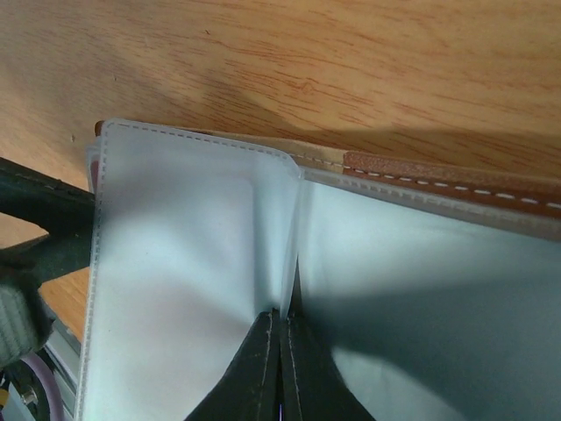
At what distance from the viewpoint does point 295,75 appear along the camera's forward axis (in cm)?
8.0

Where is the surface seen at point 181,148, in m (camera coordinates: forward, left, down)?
(0.098, 0.027, -0.017)

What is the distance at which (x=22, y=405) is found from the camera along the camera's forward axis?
0.900ft

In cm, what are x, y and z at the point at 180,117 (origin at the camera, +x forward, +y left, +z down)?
(10.7, 3.0, -2.8)

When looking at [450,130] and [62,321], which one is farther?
[62,321]

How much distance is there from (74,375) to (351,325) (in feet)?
0.731

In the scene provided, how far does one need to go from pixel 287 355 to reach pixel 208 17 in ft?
0.283

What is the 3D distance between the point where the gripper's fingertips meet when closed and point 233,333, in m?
0.013

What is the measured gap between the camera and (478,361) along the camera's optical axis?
0.215ft

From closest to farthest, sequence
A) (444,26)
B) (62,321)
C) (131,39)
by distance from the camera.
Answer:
(444,26), (131,39), (62,321)

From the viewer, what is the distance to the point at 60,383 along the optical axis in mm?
238

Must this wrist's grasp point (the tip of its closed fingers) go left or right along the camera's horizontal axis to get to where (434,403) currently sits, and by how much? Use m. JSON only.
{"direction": "right", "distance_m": 0.033}

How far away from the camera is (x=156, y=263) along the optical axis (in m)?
0.111

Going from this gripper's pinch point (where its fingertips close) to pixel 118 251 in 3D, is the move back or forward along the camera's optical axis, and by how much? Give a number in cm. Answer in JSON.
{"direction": "forward", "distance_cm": 2.5}

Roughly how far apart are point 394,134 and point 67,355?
0.851ft

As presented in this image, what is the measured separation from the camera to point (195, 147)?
0.312 ft

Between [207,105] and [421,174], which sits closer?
[421,174]

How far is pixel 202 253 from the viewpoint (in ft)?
0.323

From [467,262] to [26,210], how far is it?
114 millimetres

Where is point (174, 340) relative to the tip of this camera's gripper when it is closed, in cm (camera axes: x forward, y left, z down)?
(1.7, 3.5, 1.0)

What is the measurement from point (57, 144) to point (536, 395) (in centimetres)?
19.3

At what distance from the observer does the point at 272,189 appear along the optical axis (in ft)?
0.272

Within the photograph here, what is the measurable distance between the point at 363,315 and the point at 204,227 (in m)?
0.048

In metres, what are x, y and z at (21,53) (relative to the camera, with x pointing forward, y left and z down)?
(0.163, 0.123, -0.074)

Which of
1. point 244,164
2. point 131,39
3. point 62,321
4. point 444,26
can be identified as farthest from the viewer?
point 62,321

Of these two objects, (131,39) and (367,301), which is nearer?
(367,301)

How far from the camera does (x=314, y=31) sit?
0.245ft
